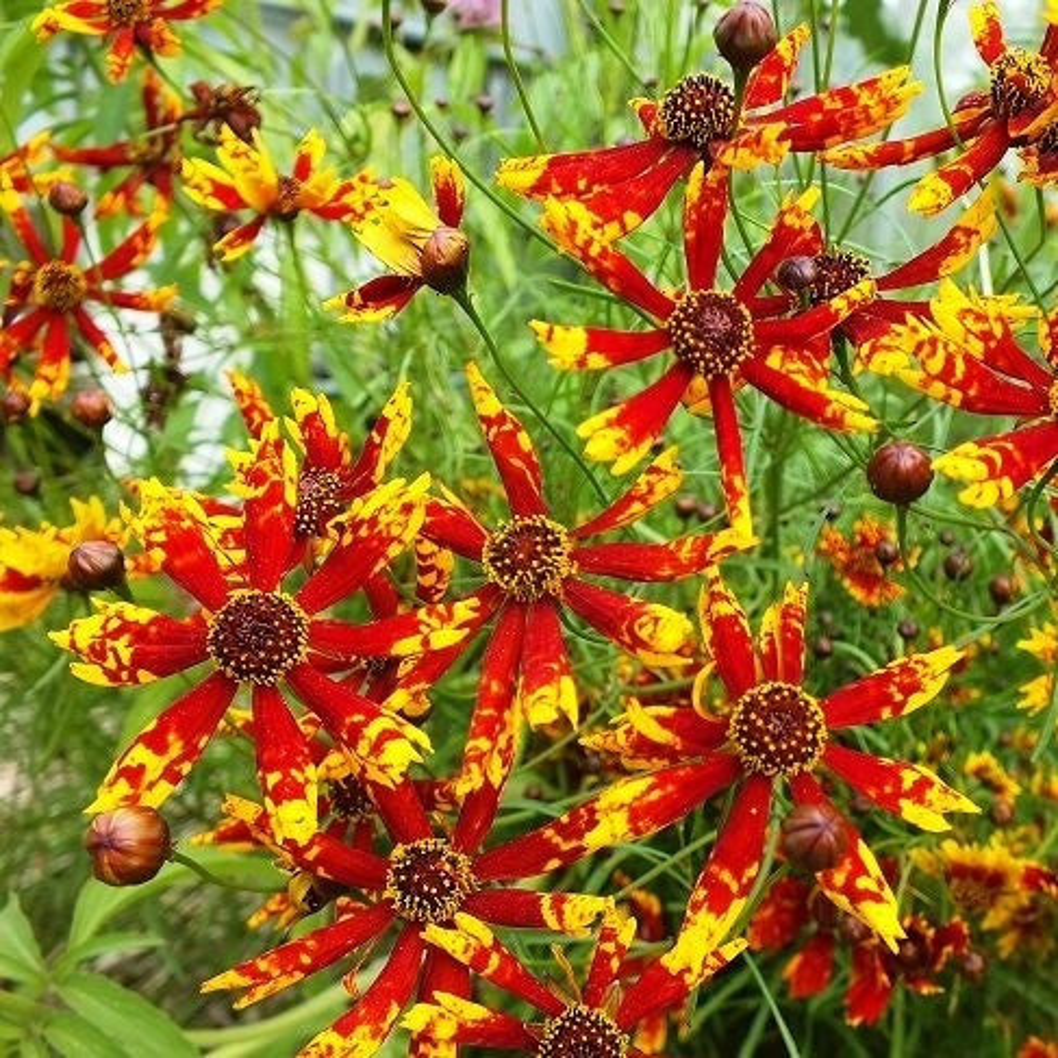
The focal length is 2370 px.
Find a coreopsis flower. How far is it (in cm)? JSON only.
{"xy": [754, 770], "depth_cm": 23.4}
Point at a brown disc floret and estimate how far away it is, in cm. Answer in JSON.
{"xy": [259, 635], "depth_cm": 23.1}
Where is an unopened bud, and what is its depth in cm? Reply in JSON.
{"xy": [129, 846], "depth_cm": 21.7}
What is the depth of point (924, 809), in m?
0.225
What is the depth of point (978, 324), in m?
0.227
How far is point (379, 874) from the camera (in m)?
0.237
